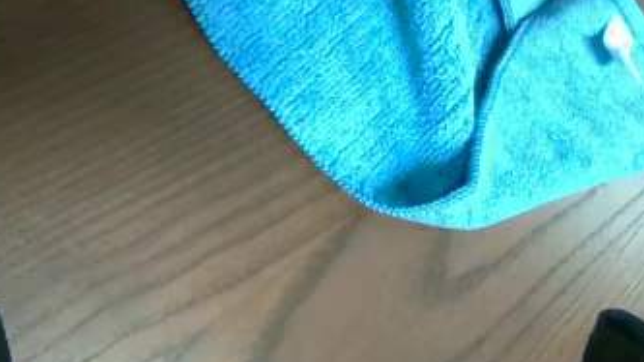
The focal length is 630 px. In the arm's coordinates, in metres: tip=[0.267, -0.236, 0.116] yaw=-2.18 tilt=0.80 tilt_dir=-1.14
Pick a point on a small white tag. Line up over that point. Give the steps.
Small white tag: pixel (617, 35)
Going straight down, the gripper lands at: (105, 290)
Gap right in the picture ≈ 0.229 m
Gap up in the picture ≈ 0.118 m
Picture right, in the arm's axes = (cos(yaw), sin(yaw)) = (cos(-2.18), sin(-2.18)) = (-0.572, -0.820)
Picture up, in the arm's axes = (-sin(yaw), cos(yaw)) = (0.820, -0.572)
Move = gap right × picture right + gap up × picture up = 0.229 × (-0.572, -0.820) + 0.118 × (0.820, -0.572) = (-0.034, -0.255) m
New position = tip + move = (0.267, -0.236) + (-0.034, -0.255) = (0.233, -0.491) m
Length of the move = √((-0.034)² + (-0.255)²) = 0.257 m
Already lined up (within 0.02 m)? 0.257 ≥ 0.02, so no
